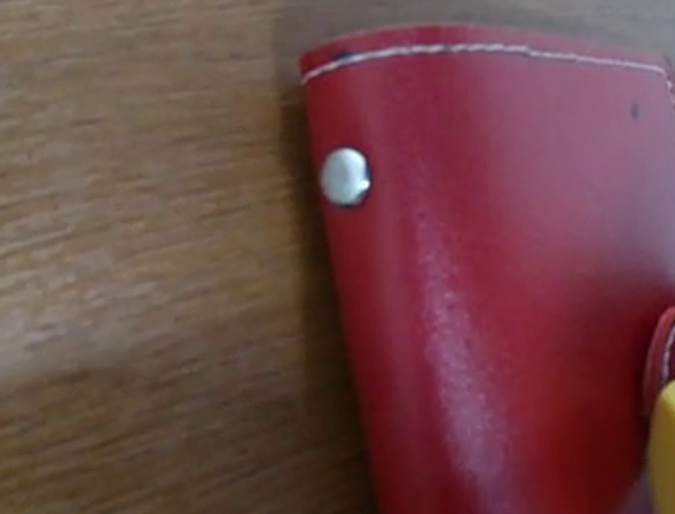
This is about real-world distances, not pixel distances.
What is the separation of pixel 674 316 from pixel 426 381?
4.3cm

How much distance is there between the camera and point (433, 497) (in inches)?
3.81

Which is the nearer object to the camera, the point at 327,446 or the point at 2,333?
the point at 2,333

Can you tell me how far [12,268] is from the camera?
0.09 m

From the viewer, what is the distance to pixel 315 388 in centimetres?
10.4

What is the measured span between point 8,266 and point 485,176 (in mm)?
56

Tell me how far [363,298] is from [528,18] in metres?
0.06

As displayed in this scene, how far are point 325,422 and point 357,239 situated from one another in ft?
0.08

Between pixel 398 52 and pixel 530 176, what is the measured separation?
0.90 inches

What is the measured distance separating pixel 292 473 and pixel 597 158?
0.06 meters

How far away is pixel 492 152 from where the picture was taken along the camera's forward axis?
3.89 inches

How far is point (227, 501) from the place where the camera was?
9.6 centimetres

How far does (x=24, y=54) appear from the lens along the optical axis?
8.7 cm

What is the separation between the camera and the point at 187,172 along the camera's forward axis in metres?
0.10

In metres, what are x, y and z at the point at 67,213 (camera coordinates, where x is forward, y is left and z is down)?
(0.089, 0.030, -0.005)

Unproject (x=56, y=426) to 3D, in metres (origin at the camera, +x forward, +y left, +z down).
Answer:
(0.086, 0.031, 0.018)

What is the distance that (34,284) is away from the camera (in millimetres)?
87

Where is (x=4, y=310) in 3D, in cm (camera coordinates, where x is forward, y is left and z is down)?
(8.5, 3.6, 0.6)

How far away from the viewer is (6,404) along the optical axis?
8.4 cm
